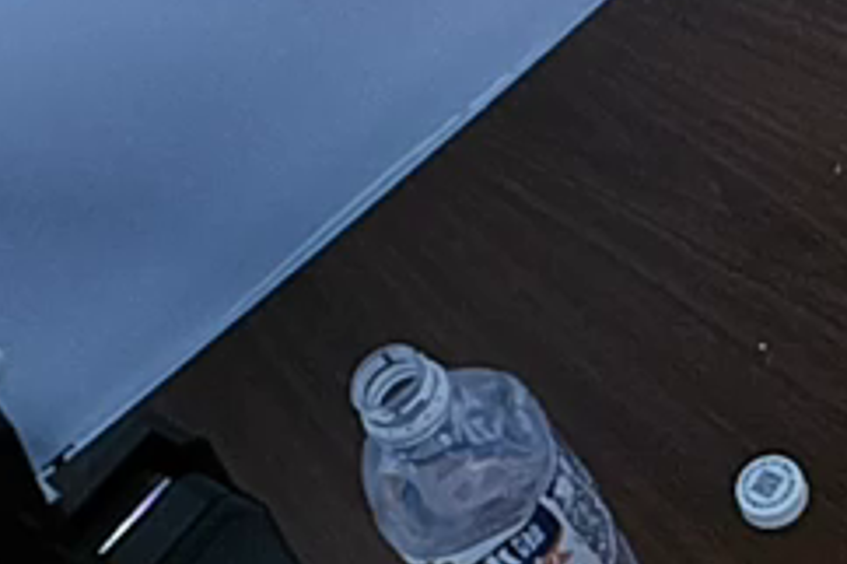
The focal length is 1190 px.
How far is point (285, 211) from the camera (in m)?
0.773
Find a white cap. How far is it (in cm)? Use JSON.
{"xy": [775, 495], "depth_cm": 45.2}
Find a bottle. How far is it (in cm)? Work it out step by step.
Location: (481, 495)
Edge pixels: (411, 561), (565, 453)
Apparent size = sqrt((565 - 411)**2 + (561 - 453)**2) = 188 px
Real size ~ 6.4 cm
Depth = focal length * real size / apparent size = 1190 * 6.4 / 188 = 40.5 cm
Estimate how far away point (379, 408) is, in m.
0.368
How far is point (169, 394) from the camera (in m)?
0.711
